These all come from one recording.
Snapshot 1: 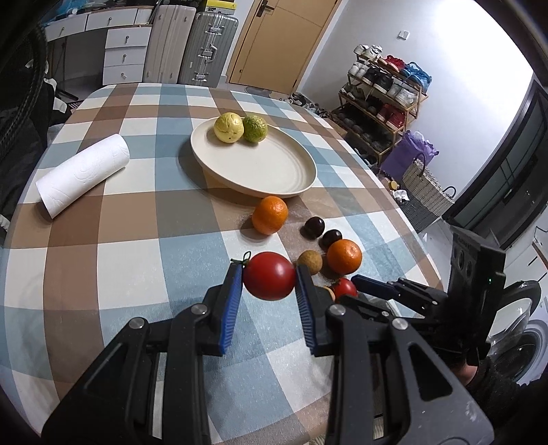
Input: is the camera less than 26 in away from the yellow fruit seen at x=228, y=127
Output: Yep.
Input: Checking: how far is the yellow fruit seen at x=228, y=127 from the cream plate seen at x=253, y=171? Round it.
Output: 3 in.
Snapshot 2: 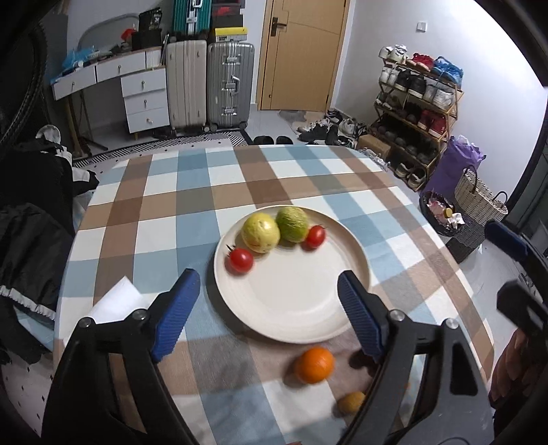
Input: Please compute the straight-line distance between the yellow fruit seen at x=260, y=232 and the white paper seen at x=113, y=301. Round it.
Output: 7 in.
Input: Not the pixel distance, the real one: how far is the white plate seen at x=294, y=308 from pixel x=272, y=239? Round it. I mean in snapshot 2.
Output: 3 in.
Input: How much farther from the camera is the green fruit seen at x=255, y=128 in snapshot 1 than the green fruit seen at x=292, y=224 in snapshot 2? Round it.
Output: 2 in.
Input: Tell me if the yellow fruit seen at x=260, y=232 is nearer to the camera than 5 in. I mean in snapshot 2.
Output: Nope.
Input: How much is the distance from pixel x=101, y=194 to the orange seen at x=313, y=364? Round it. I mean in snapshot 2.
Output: 18 in.
